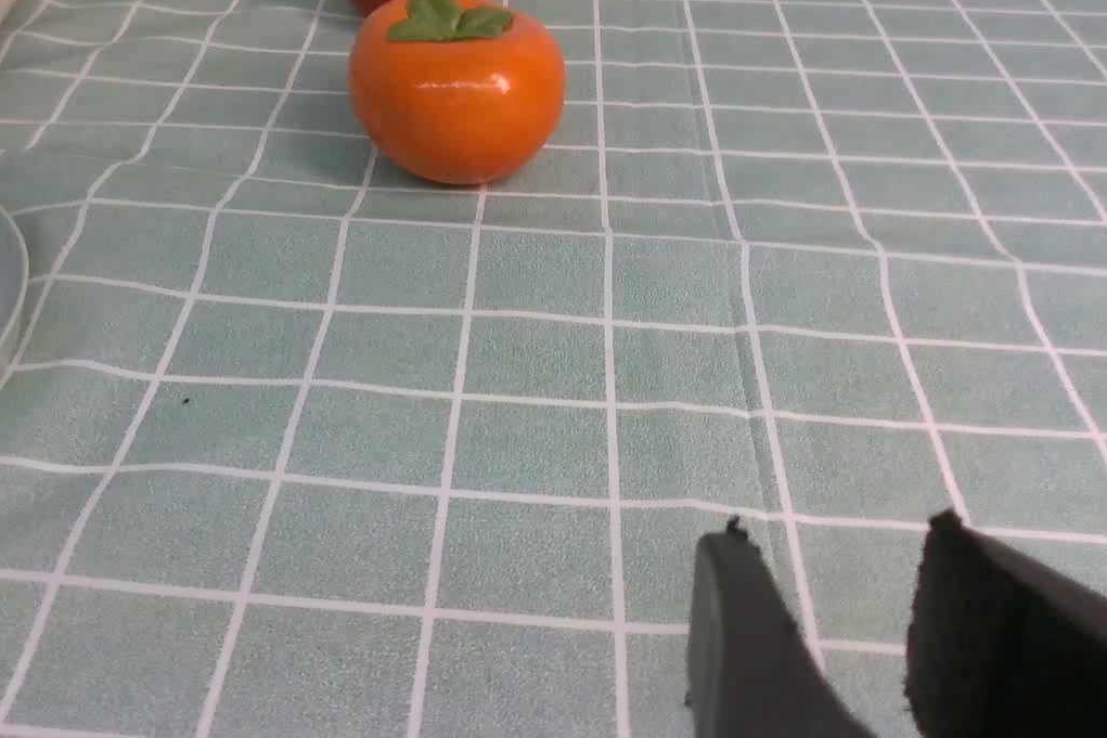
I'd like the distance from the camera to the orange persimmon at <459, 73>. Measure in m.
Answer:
About 0.358 m from the camera.
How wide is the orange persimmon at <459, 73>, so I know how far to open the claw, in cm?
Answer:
My estimate is 8.3 cm.
